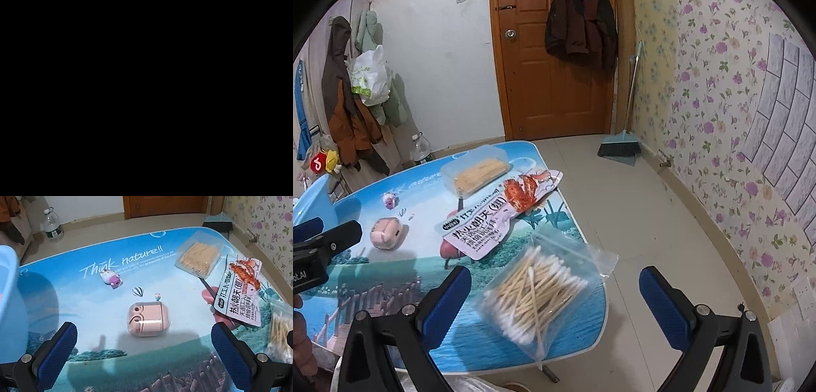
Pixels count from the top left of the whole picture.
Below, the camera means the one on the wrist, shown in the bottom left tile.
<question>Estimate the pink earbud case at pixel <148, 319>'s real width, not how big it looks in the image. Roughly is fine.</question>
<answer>About 2 in</answer>
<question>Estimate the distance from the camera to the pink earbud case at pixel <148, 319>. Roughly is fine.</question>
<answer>About 7 in</answer>
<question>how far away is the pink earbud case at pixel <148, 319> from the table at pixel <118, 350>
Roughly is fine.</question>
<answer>About 2 in</answer>
